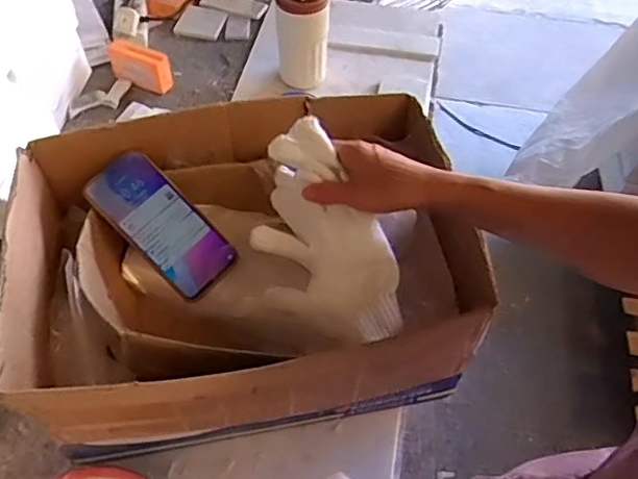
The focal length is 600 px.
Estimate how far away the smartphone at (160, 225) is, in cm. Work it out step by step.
Edge pixels: (106, 166), (216, 280)
Physical size parallel to the image plane ≈ 16.9 cm
Apparent size = √((216 - 106)² + (280 - 166)²) = 158 px
Distance from the camera = focal length · physical size / apparent size = 600 · 16.9 / 158 = 64.2 cm
